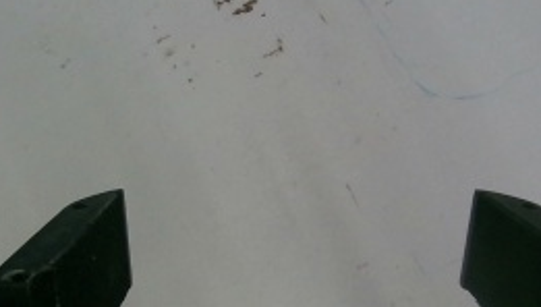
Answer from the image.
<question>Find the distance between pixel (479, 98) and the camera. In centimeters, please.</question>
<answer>26.3cm</answer>
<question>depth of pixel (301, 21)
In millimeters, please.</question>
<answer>278mm</answer>
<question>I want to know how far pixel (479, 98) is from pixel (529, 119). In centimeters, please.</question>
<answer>2.9cm</answer>
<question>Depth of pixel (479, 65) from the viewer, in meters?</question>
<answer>0.267m</answer>
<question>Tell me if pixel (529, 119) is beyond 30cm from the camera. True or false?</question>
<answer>False</answer>
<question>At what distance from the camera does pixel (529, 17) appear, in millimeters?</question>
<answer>270mm</answer>
